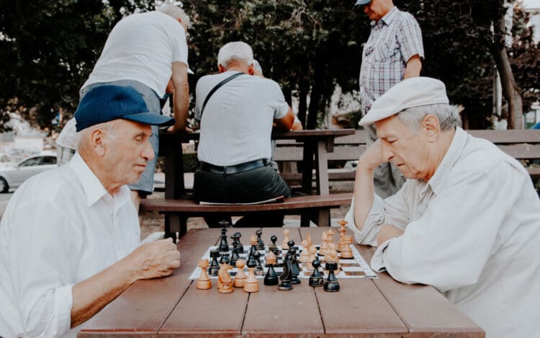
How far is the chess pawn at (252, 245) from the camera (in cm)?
247.2
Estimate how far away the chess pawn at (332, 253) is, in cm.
214.5
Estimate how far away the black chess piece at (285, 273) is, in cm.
181.0
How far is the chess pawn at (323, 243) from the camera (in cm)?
233.8
